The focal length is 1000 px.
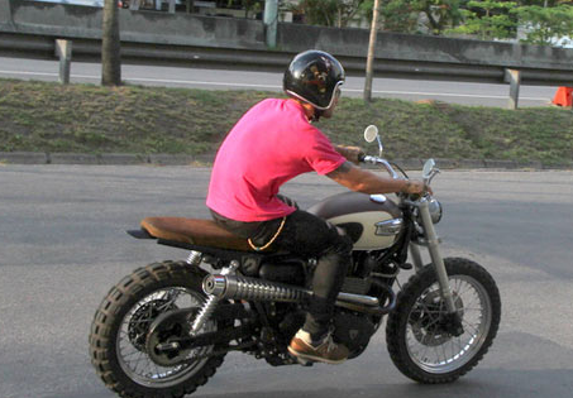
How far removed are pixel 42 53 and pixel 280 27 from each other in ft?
23.0

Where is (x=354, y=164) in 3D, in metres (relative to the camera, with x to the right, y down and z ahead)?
(0.34, -0.17, 4.96)

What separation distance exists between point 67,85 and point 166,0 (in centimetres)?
2915

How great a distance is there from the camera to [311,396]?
5.08 meters

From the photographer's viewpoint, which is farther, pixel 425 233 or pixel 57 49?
pixel 57 49

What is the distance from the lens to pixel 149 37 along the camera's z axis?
21483 millimetres

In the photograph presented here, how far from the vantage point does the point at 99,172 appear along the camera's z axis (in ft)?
39.4

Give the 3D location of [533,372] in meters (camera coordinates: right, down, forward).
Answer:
(1.41, 0.99, 5.70)

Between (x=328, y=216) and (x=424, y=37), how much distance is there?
19.3m

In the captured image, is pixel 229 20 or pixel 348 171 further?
pixel 229 20

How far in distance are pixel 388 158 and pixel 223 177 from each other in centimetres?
1044

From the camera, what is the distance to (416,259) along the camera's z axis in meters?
5.35

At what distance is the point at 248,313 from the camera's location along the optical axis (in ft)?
15.7

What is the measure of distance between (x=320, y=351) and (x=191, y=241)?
84cm

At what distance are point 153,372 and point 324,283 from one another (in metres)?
0.93

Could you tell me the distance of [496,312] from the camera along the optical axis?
5.52 meters

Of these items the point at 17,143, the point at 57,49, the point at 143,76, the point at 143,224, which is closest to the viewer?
the point at 143,224

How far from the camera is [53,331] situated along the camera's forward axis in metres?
5.92

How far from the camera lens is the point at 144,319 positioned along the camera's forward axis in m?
4.65

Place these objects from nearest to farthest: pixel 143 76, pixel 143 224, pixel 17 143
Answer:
pixel 143 224 < pixel 17 143 < pixel 143 76

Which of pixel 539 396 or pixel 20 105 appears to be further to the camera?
pixel 20 105

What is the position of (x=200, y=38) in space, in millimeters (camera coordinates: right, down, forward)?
(-1862, -3481, 21892)

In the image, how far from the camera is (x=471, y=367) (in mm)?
5559
